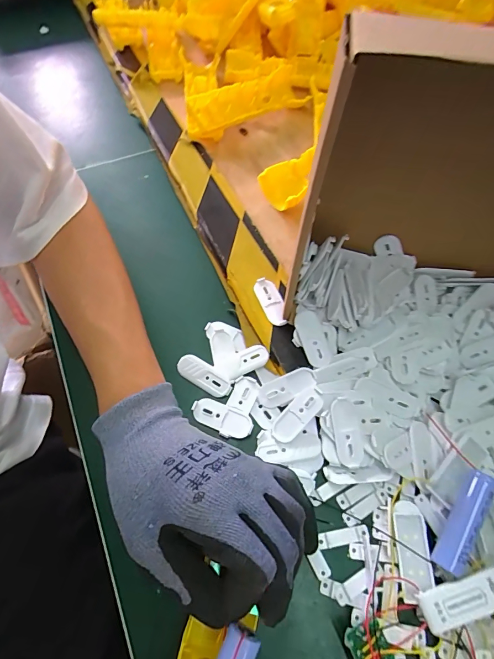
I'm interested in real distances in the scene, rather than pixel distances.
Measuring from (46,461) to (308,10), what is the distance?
641 millimetres

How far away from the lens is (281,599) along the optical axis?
0.20 metres

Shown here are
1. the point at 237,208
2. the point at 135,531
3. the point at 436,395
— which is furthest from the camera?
the point at 237,208

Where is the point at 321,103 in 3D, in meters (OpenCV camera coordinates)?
(0.090, -0.274, 0.435)

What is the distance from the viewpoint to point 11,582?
11.14 inches

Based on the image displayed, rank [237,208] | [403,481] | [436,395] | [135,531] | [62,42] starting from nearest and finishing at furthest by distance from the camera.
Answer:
[135,531] → [403,481] → [436,395] → [237,208] → [62,42]

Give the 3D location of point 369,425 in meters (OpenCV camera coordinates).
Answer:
(0.092, 0.072, 0.269)

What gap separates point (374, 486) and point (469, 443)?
0.07 meters

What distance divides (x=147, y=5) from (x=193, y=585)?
63.6 cm

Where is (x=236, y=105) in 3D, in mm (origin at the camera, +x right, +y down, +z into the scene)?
(-12, -254, 407)

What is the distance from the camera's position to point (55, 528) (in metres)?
0.32

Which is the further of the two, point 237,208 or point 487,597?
point 237,208

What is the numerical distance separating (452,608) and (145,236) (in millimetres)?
446

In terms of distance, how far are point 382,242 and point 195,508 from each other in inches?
9.40

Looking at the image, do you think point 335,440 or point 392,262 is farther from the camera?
point 392,262

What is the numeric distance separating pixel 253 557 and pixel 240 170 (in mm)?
374

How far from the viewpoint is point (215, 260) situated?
354mm

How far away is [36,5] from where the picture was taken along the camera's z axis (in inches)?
21.83

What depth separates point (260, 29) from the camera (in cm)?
49.6

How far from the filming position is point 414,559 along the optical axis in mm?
235

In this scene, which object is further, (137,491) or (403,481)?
(403,481)

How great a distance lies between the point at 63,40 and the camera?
1.815 ft

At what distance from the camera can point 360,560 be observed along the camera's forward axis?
24.3 cm
